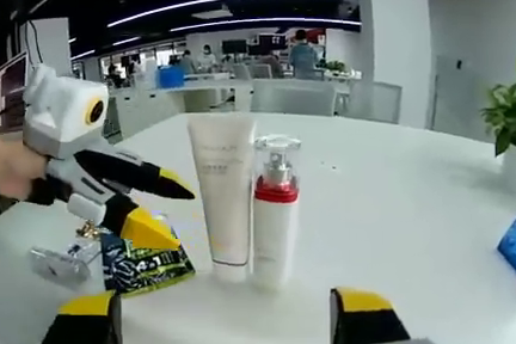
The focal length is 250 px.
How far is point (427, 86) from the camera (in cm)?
186.9
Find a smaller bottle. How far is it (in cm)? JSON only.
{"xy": [277, 180], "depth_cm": 21.0}
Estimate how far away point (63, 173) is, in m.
0.18
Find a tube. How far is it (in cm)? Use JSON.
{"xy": [223, 136], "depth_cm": 21.0}
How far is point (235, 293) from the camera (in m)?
0.26
